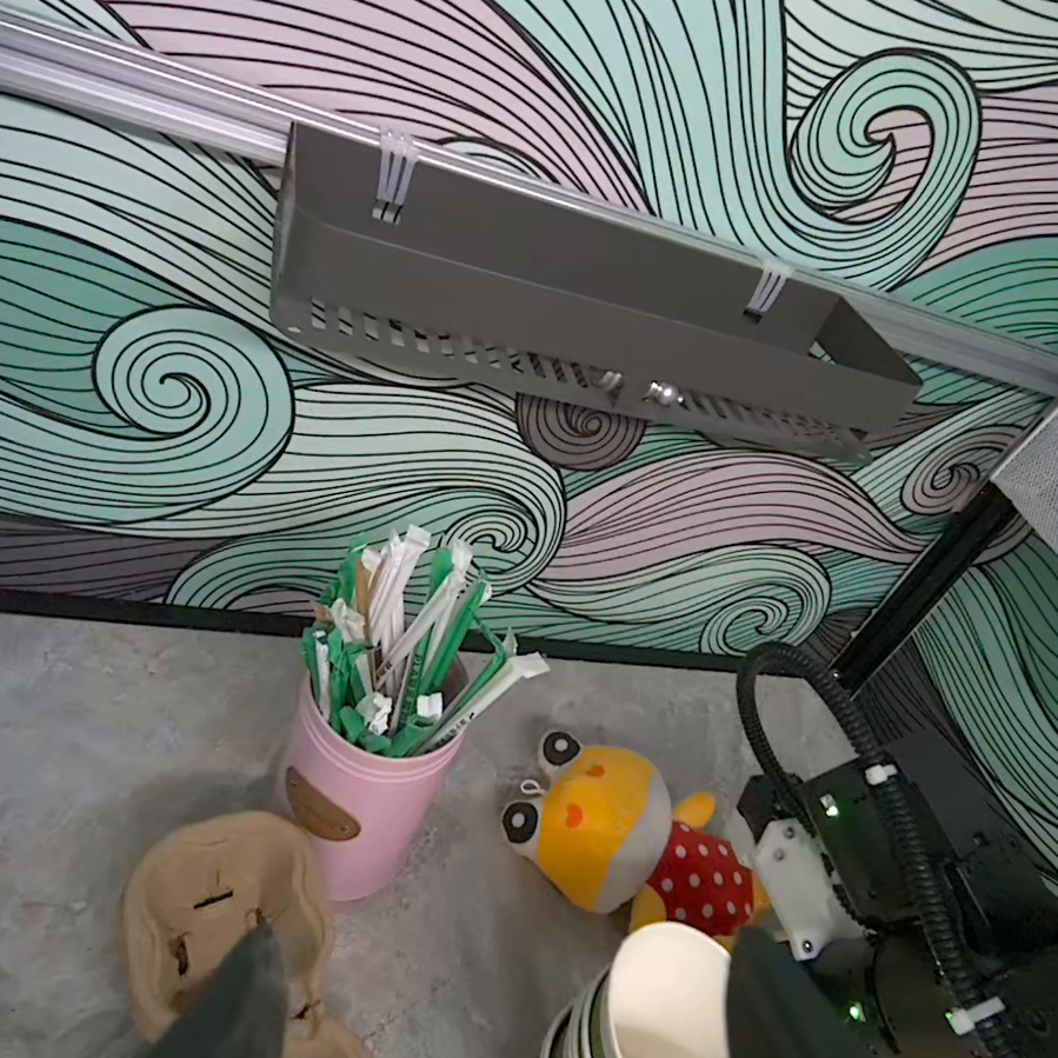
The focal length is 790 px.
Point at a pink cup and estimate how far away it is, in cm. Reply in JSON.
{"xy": [353, 799], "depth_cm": 46.8}
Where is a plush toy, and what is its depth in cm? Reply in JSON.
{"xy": [597, 824], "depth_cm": 56.6}
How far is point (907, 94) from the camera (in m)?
0.540
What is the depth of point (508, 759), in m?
0.671
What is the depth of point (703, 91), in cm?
51.4
